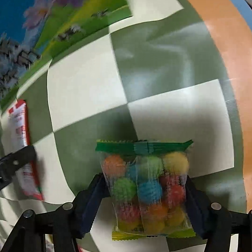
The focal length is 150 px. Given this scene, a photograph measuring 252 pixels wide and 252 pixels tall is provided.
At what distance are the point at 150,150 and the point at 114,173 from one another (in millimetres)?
28

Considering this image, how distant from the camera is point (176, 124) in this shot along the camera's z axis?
0.096 metres

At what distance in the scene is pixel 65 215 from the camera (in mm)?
62

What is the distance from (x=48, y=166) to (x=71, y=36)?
0.138 m

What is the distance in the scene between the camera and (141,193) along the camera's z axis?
0.084m

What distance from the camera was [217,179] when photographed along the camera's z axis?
84 mm

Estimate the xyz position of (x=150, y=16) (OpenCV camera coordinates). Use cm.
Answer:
(1.8, -10.1, 10.4)

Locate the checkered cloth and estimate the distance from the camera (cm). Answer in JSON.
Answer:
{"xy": [85, 93], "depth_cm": 11.8}

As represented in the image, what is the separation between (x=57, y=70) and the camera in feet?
0.430

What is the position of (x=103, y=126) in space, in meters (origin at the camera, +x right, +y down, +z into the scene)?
(-0.017, 0.000, 0.112)

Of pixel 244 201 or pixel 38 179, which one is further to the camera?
pixel 38 179

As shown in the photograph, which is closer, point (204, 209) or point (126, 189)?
point (204, 209)

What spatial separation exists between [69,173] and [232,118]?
0.142m

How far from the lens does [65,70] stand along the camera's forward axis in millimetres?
127

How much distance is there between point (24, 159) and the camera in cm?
12.2

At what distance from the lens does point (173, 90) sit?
0.318 feet

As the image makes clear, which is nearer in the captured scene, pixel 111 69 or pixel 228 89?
pixel 228 89

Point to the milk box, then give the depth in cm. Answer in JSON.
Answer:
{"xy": [23, 137], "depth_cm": 14.1}

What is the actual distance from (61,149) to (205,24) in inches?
6.54
